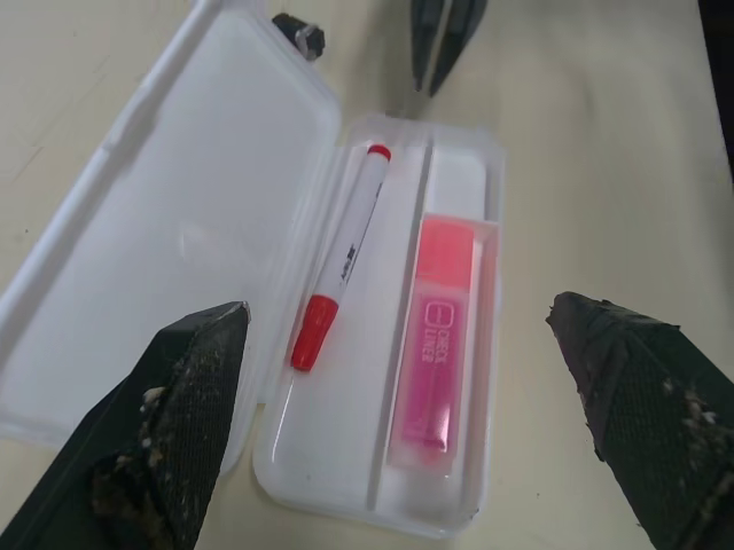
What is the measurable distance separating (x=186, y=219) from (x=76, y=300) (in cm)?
4.8

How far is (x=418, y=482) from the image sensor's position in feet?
0.57

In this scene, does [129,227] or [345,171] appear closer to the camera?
[129,227]

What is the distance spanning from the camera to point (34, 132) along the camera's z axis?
0.26m

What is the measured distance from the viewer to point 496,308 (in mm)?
213

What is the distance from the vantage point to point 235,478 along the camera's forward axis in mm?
173

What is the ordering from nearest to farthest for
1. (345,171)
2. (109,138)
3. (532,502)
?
(109,138), (532,502), (345,171)

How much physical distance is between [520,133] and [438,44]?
84 millimetres

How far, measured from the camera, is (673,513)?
0.07 meters

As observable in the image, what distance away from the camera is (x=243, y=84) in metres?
0.20

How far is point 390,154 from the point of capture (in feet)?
0.82

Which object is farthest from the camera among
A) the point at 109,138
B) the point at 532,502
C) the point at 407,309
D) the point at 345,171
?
the point at 345,171

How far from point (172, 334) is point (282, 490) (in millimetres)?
120

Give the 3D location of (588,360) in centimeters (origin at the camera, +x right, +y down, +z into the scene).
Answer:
(4.3, 1.6, 8.6)

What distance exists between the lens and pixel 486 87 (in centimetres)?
29.0

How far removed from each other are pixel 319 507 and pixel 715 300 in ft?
0.69

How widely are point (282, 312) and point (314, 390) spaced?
0.126 ft

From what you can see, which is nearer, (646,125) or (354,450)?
(354,450)

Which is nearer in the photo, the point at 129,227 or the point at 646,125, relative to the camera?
the point at 129,227

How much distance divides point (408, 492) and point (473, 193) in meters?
0.15

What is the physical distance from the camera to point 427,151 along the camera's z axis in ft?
0.84

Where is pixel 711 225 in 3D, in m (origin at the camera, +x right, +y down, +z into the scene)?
(0.186, -0.028, 0.242)

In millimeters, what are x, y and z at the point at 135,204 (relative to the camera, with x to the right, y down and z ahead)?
(-80, -25, 156)
